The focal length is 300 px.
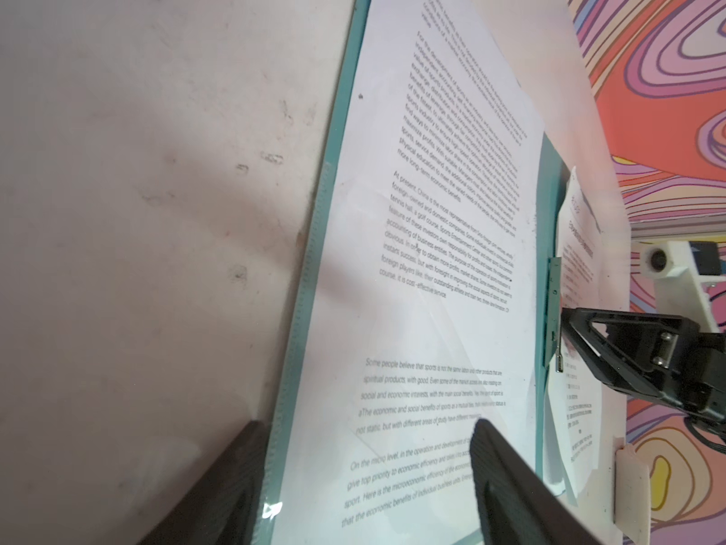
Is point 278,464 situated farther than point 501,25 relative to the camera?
No

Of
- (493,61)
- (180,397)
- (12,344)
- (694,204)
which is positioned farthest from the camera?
(694,204)

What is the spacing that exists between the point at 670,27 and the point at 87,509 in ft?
2.20

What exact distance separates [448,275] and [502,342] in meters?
0.08

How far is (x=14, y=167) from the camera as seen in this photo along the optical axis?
0.209 feet

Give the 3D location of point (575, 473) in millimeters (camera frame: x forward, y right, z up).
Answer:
(341, 235, -208)

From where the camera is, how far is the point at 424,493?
0.16m

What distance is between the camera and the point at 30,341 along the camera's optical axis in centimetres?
6.5

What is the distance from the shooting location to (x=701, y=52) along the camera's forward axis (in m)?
0.41

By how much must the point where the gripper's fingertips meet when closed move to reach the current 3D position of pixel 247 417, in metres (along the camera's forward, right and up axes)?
(0.002, -0.036, 0.007)

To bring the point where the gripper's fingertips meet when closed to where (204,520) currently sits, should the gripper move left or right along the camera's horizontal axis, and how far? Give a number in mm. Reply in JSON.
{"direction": "left", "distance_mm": 31}

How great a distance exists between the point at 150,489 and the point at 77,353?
0.04m

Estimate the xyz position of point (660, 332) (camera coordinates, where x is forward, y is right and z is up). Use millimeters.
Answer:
(260, 255, -47)

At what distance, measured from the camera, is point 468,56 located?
0.634 feet

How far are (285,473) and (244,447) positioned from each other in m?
0.03

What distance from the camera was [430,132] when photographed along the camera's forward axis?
164 millimetres

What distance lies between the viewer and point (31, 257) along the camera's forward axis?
66 mm

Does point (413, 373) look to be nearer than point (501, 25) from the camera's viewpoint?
Yes

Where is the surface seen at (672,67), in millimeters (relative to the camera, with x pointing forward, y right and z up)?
(436, 451, 279)

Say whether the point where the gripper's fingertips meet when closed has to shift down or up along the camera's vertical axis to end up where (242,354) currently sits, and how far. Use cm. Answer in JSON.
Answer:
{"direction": "up", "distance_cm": 2.5}

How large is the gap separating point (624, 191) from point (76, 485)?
0.91 m

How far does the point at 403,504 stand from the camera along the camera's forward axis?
0.15 m

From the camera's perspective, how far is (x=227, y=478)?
0.07m

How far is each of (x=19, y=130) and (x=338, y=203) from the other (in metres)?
0.09

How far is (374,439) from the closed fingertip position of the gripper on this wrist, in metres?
0.04

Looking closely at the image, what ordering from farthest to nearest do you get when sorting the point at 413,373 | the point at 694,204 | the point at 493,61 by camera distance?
the point at 694,204 → the point at 493,61 → the point at 413,373

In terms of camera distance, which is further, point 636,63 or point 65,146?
point 636,63
